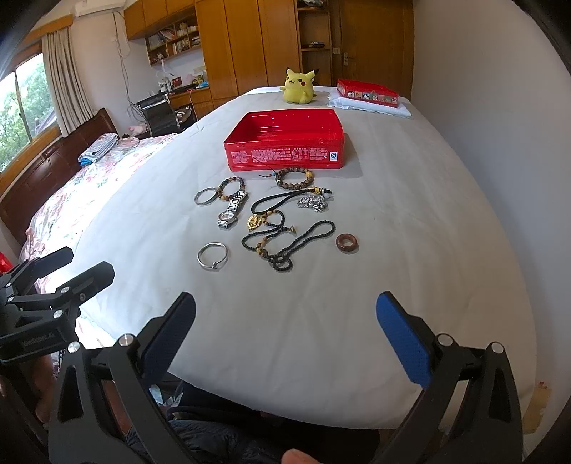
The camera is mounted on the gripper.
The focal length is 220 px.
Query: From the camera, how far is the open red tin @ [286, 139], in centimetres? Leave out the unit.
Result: 39.3
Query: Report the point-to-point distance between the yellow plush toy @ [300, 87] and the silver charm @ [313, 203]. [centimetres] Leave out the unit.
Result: 66.3
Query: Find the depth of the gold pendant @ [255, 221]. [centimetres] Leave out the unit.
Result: 33.5
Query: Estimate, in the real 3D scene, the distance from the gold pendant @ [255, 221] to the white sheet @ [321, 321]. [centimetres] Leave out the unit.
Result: 18.1
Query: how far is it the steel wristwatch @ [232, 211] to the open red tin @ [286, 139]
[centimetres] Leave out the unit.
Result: 17.2
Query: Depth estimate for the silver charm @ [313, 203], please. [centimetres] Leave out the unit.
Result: 35.3
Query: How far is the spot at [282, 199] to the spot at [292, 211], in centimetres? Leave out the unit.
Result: 3.6
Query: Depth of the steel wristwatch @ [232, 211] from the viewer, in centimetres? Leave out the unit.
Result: 35.8
